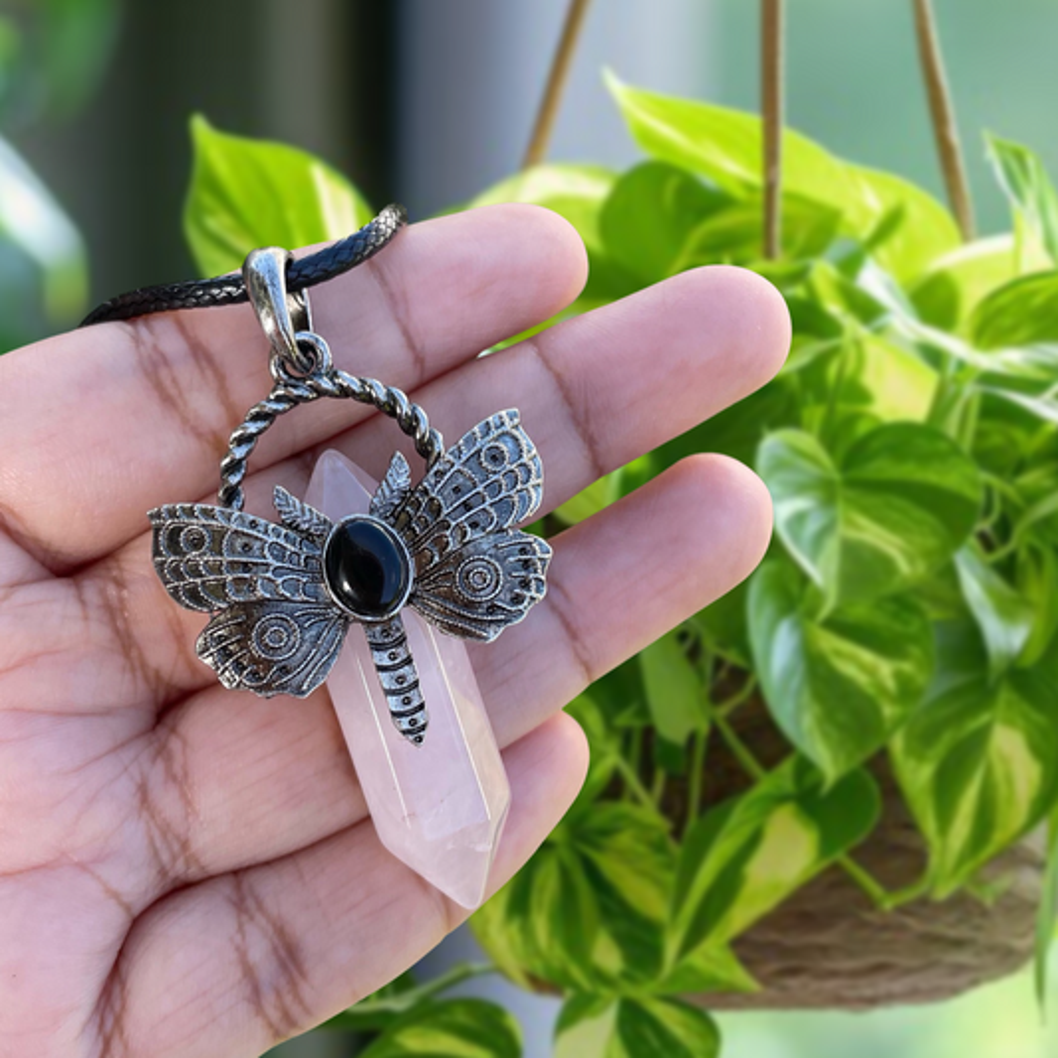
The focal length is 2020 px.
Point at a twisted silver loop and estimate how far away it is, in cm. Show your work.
Pixel: (310, 394)
Endpoints: (229, 439), (417, 405)
Size in pixels = √((417 - 229)² + (439 - 405)²) = 191 px
Real size ≈ 2.1 cm
Distance = focal length × real size / size in pixels = 2020 × 2.1 / 191 = 22.2 cm
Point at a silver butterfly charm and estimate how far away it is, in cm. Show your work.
Pixel: (364, 570)
Endpoints: (185, 606), (534, 511)
Size in pixels = √((534 - 185)² + (606 - 511)²) = 362 px
Real size ≈ 4.0 cm
Distance = focal length × real size / size in pixels = 2020 × 4.0 / 362 = 22.3 cm
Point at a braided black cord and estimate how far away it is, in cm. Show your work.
Pixel: (237, 288)
Endpoints: (82, 324), (403, 225)
Size in pixels = √((403 - 82)² + (324 - 225)²) = 336 px
Real size ≈ 3.7 cm
Distance = focal length × real size / size in pixels = 2020 × 3.7 / 336 = 22.2 cm
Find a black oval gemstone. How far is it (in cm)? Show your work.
Pixel: (366, 568)
Endpoints: (348, 519), (384, 616)
Size in pixels = √((384 - 348)² + (616 - 519)²) = 103 px
Real size ≈ 1.1 cm
Distance = focal length × real size / size in pixels = 2020 × 1.1 / 103 = 21.6 cm
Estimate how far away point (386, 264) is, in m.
0.23
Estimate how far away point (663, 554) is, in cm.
22.7
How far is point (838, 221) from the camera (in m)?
0.28
